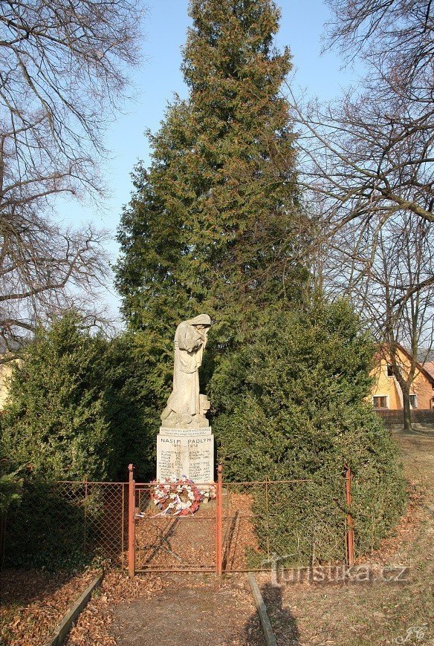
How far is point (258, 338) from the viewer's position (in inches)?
415

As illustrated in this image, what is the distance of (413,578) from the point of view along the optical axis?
19.2 ft

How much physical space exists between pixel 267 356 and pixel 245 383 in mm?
4514

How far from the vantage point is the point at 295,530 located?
6731 mm

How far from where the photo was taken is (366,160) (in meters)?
7.65

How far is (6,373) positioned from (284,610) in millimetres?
7189

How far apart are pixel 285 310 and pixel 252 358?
205cm

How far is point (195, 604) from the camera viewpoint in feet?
19.4

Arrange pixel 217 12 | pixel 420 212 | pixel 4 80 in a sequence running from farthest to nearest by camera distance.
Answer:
pixel 217 12 → pixel 420 212 → pixel 4 80

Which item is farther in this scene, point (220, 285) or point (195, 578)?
point (220, 285)

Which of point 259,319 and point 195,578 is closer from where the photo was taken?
point 195,578

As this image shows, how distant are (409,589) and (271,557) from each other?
190cm

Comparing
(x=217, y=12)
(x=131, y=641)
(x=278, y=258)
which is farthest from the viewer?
(x=217, y=12)

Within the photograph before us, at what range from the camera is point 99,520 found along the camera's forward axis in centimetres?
735

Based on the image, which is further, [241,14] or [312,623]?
[241,14]

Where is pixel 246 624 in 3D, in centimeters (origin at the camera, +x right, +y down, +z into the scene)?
(32, 329, 540)

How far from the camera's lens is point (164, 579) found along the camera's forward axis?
21.8 ft

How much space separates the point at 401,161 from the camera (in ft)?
24.1

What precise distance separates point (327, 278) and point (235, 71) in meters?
11.3

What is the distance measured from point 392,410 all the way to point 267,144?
2665cm

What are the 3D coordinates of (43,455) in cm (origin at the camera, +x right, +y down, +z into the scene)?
(-248, 190, 707)

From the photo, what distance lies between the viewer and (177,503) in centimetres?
944

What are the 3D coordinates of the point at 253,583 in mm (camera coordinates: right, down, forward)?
(455, 3285, 6238)
